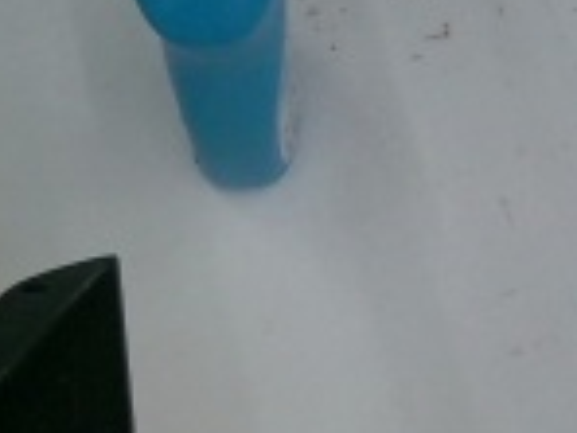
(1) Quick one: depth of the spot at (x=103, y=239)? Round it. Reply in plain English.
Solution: It's 40 centimetres away.
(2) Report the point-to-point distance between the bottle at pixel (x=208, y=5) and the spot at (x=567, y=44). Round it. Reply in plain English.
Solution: I get 23 centimetres.
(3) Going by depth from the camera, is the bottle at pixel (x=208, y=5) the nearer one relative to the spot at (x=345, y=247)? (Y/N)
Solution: Y
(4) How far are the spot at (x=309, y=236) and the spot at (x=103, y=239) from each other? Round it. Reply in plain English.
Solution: Approximately 10 centimetres.
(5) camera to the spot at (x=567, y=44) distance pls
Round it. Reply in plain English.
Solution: Approximately 42 centimetres.
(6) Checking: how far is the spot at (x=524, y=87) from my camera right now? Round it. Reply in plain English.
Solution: Approximately 41 centimetres.
